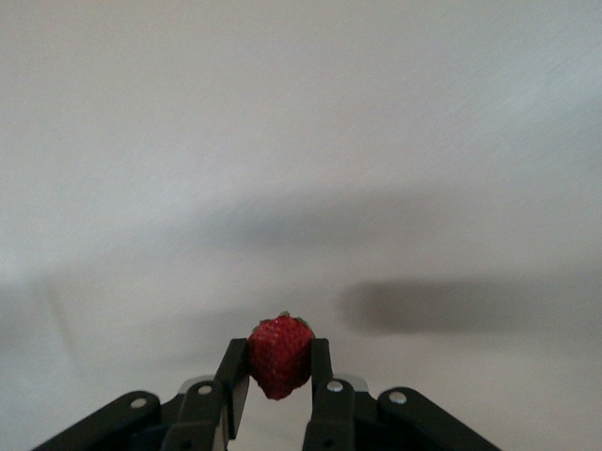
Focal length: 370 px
Operator: Work out how far the point at (496, 87) is from the camera's viewpoint. [cm] Leave out the unit.
Robot: 16.6
Operator: Give the depth of the point at (40, 129) relative to the camera. [cm] Leave out the unit.
Robot: 25.4
Operator: The point at (362, 176) or the point at (112, 261): which one is farther away from the camera?
Robot: point at (112, 261)
Operator: which is nearer, the point at (90, 401) or the point at (488, 100)
Robot: point at (488, 100)
Operator: How far off is the point at (166, 103) from the point at (40, 129)? [cm] Leave out the unit.
Robot: 10.8
